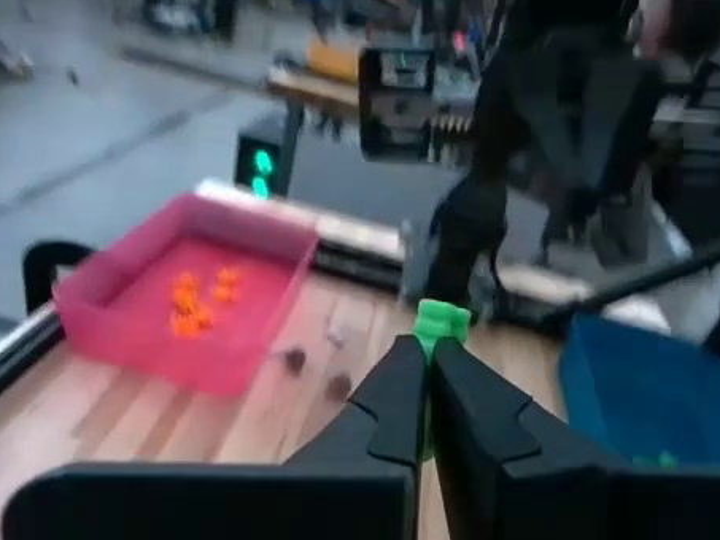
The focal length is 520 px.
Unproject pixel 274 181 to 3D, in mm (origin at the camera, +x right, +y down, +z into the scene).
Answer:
(-364, -376, 2224)

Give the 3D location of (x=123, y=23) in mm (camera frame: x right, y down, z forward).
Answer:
(-2486, -2598, 5500)

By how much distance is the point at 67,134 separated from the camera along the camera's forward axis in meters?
3.055

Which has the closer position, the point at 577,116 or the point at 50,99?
the point at 577,116

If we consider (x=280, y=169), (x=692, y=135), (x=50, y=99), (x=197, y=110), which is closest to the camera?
(x=692, y=135)

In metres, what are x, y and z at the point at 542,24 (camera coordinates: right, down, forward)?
(0.084, -0.112, 0.232)

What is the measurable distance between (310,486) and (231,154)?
3464 mm

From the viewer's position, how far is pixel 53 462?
1.278ft

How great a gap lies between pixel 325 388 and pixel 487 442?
0.466 m

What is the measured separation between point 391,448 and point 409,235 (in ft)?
2.457

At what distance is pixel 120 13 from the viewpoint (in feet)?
18.504

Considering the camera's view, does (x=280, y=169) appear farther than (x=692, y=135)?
Yes

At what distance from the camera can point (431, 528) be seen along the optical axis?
0.406 m

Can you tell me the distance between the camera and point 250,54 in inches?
222.82

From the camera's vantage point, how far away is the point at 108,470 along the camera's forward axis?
1.39 inches

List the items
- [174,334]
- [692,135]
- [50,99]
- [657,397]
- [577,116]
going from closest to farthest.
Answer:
[577,116] → [692,135] → [174,334] → [657,397] → [50,99]

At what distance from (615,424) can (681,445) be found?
75mm

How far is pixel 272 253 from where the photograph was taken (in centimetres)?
68.1

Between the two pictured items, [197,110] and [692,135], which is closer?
[692,135]

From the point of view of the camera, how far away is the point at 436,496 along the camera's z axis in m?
0.434

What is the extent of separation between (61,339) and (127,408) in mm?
111

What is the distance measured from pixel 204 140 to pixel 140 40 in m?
2.549

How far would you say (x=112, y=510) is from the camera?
0.035 m
